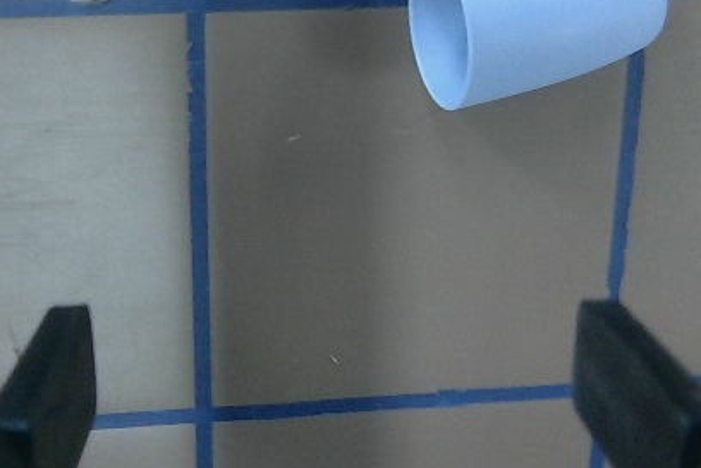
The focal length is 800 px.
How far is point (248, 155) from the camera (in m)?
0.435
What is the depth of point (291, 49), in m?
0.424
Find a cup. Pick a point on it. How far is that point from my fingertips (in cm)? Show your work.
Where the fingertips would meet: at (332, 317), depth ≈ 15.9 cm
Cup: at (514, 14), depth ≈ 35.3 cm
Ahead = object depth - fingertip depth = 35.3 - 15.9 = 19.4 cm
Right of the fingertips ≈ 9.4 cm
Down from the fingertips ≈ -8.6 cm
Straight-line distance = sqrt(ahead^2 + right^2 + down^2) = sqrt(19.4^2 + 9.4^2 + (-8.6)^2) = 23.2 cm
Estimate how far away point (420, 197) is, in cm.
44.8
